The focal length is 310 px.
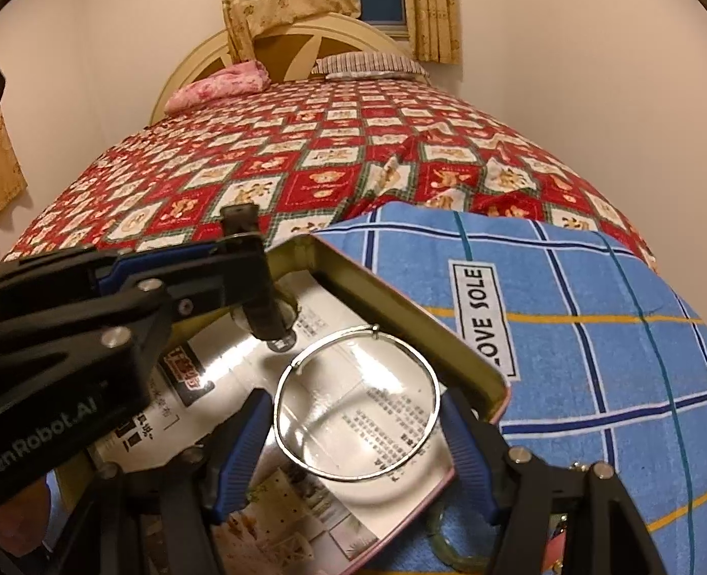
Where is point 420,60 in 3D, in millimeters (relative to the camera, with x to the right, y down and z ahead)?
(436, -1513, 1621)

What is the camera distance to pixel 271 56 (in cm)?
155.8

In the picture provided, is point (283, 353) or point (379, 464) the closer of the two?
point (379, 464)

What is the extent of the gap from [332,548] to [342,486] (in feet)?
0.11

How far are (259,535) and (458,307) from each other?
0.18 meters

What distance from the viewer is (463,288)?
21.1 cm

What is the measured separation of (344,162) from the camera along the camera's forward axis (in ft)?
1.30

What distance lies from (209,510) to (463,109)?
101.4 centimetres

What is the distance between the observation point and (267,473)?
5.12 inches

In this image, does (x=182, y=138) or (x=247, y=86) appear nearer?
(x=182, y=138)

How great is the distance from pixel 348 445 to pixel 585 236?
281 millimetres

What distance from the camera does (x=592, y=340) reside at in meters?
0.17

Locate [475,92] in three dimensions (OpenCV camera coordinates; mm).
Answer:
(871, -1427, 1792)

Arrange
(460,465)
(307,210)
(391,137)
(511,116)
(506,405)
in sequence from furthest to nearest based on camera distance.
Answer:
1. (511,116)
2. (391,137)
3. (307,210)
4. (506,405)
5. (460,465)

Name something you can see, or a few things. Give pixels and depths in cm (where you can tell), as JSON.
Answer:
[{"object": "tin", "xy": [412, 313], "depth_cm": 15.0}, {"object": "thin silver bangle", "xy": [357, 405]}, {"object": "blue plaid cloth", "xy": [589, 352], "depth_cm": 16.4}, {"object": "green bangle", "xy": [442, 542]}]

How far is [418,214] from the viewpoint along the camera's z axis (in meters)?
0.27

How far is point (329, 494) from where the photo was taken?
0.12 m

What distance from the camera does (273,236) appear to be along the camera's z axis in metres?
0.31
